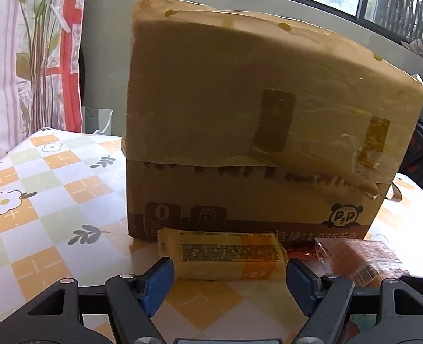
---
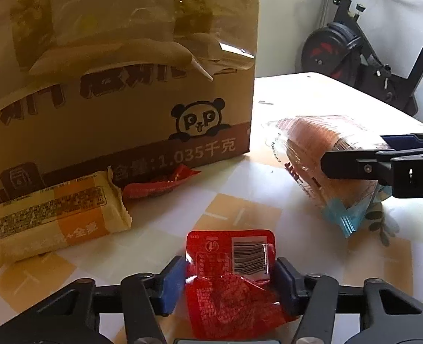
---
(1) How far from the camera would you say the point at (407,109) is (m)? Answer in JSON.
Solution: {"answer_m": 1.140}
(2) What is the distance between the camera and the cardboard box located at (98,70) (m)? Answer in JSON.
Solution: {"answer_m": 0.169}
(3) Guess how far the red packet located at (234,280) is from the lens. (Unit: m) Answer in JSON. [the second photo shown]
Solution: {"answer_m": 0.127}
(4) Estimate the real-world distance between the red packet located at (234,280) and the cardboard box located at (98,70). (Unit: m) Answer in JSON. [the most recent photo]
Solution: {"answer_m": 0.157}
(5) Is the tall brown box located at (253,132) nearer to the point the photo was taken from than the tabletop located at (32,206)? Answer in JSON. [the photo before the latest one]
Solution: {"answer": true}
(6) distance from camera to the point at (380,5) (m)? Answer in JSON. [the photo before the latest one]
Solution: {"answer_m": 1.408}
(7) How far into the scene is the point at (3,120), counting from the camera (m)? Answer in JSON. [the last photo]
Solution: {"answer_m": 0.153}
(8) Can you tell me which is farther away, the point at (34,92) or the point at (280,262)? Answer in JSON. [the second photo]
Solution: {"answer": "point at (34,92)"}
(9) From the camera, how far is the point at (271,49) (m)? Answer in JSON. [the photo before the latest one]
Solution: {"answer_m": 0.194}
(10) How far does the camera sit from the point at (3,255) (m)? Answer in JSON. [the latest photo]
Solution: {"answer_m": 0.149}
